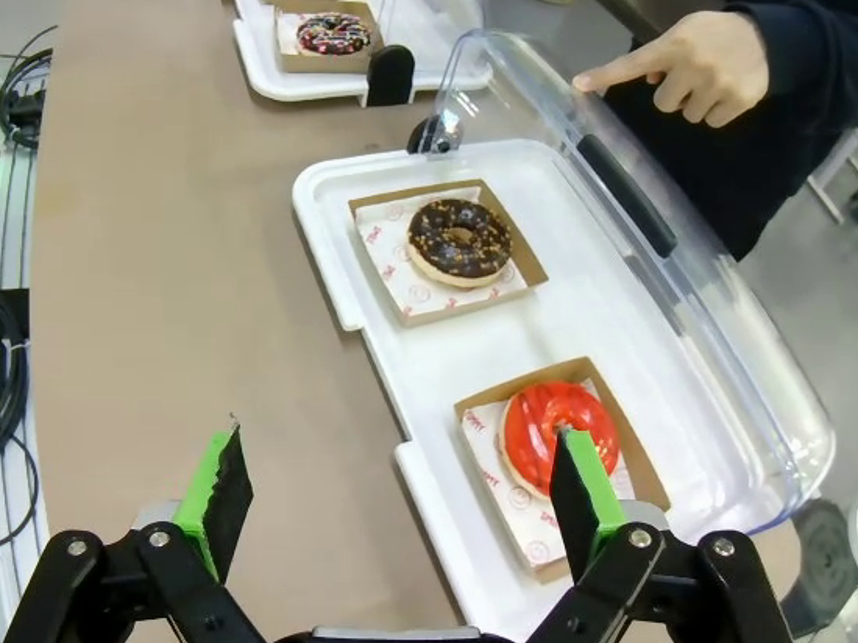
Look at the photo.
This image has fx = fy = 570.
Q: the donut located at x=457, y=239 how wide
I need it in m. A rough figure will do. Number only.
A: 0.09
